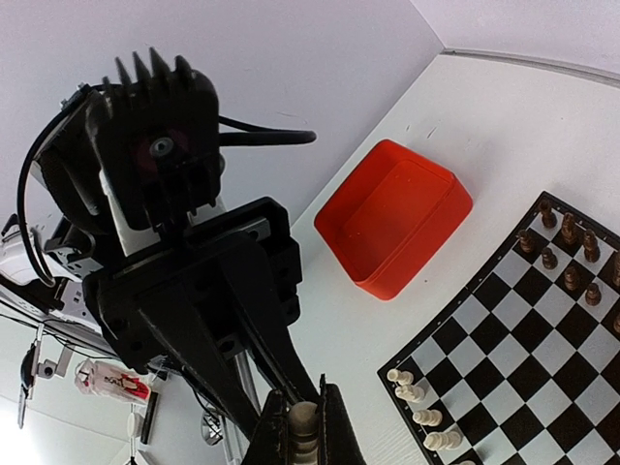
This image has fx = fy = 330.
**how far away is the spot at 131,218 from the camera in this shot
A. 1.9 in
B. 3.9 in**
B

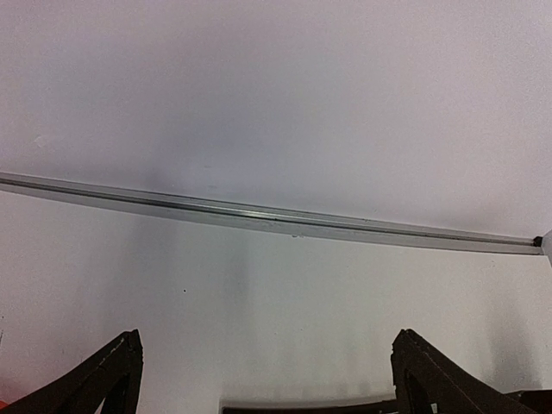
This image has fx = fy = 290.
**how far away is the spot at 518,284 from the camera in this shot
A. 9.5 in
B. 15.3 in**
B

